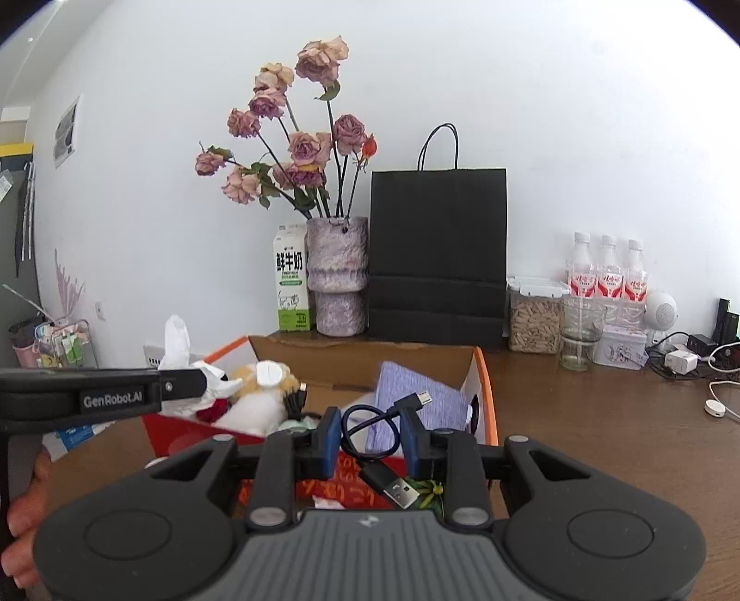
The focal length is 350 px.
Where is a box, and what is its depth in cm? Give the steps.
Location: (294, 301)
Endpoints: (288, 225), (296, 330)
Size in pixels = √((296 − 288)² + (330 − 225)²) = 105 px
Physical size ≈ 23.3 cm
Depth = focal length × physical size ÷ size in pixels = 350 × 23.3 ÷ 105 = 77.7 cm
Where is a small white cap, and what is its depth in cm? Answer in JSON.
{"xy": [268, 370], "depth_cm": 32.8}
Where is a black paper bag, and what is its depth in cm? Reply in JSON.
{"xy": [438, 226], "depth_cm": 57.9}
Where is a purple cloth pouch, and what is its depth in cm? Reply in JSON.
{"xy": [448, 407], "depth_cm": 32.6}
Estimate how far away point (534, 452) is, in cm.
7.9
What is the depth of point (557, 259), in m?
0.61
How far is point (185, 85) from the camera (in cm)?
76.2
